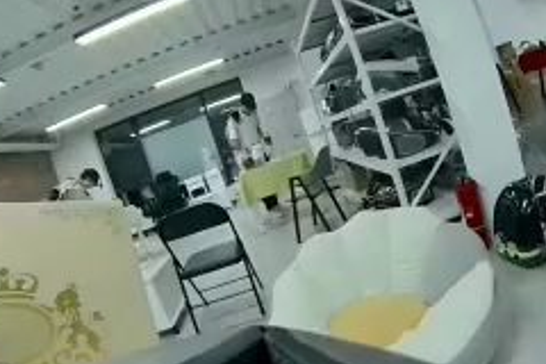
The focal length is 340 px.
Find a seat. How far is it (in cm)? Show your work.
Pixel: (208, 217)
Endpoints: (179, 275), (245, 251)
Size in pixels = sqrt((245 - 179)**2 + (275 - 251)**2) = 70 px
Real size ~ 45.8 cm
Depth = focal length * real size / size in pixels = 340 * 45.8 / 70 = 222.5 cm
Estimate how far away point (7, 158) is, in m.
5.59
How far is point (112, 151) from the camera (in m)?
5.79
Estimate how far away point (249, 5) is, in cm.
474.8
